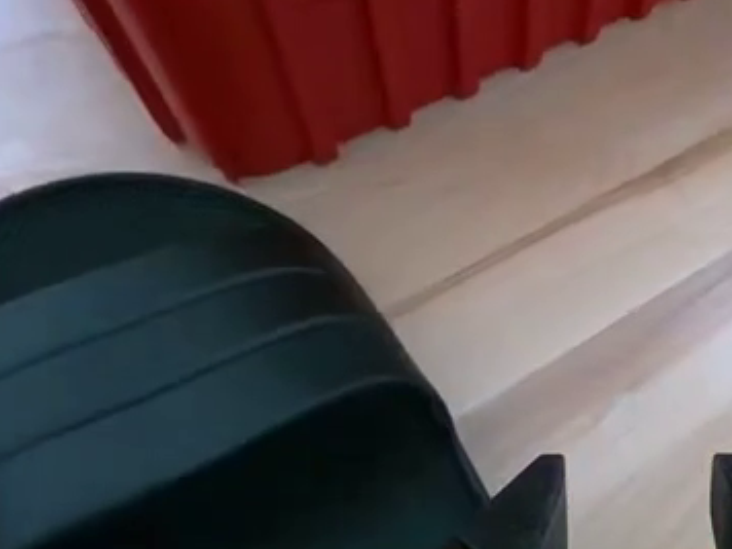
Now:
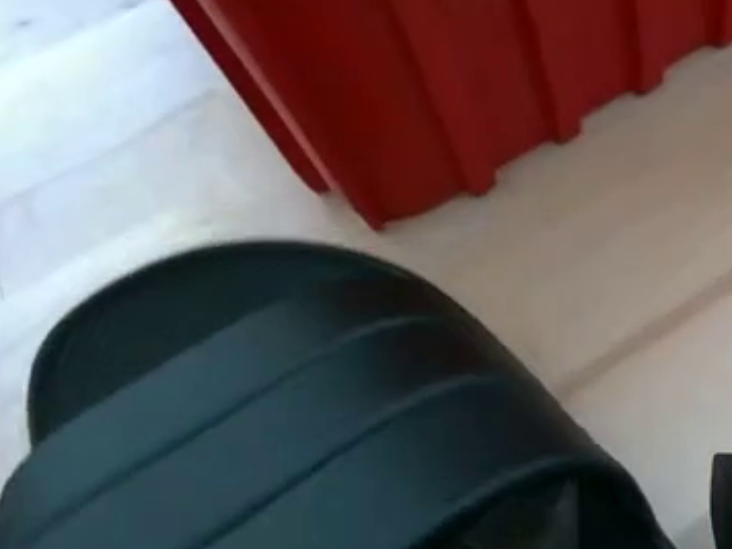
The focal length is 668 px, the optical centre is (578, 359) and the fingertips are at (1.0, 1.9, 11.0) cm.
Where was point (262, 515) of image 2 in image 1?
[153, 401]
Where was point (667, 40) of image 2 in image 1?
[482, 57]
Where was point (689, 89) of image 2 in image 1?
[497, 102]
